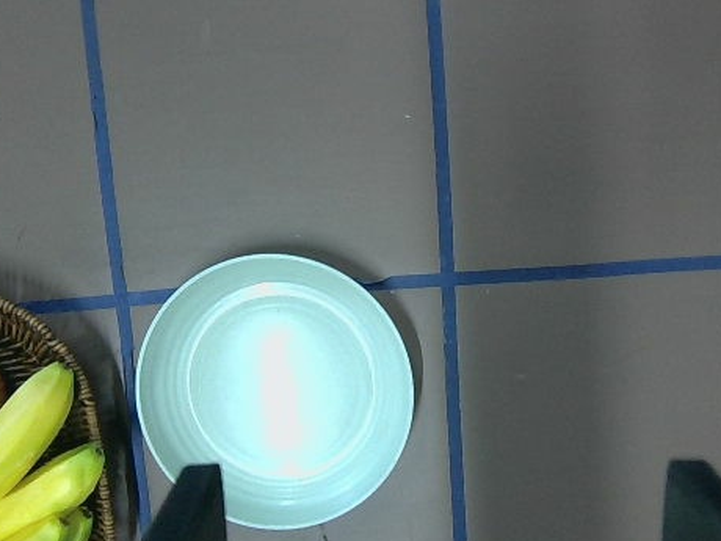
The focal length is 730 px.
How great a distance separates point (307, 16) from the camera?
496 mm

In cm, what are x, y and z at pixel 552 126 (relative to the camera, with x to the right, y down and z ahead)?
(12.9, -9.7, 49.3)

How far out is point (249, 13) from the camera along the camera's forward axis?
49.9 centimetres

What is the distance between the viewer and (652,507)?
1.727ft

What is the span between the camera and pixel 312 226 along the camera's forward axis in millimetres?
516

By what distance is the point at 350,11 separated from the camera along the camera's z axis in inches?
19.41

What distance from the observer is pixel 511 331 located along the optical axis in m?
0.515

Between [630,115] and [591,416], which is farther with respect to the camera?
[591,416]

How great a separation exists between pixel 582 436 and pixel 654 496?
71 mm

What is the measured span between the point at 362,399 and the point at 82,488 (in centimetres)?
19.8

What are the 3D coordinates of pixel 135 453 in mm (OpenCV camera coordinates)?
(-168, 137, 550)

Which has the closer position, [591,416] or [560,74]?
[560,74]

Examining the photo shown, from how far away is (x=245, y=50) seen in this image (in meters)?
0.502

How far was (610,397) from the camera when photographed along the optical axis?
0.517m

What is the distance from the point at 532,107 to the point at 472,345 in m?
0.169

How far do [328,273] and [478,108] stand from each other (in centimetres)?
15.1

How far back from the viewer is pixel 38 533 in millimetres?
482

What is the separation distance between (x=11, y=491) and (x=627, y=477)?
42.9cm

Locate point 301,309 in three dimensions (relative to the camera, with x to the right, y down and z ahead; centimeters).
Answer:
(-4.1, 2.8, 51.9)

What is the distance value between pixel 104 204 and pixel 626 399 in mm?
396

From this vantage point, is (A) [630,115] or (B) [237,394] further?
(B) [237,394]
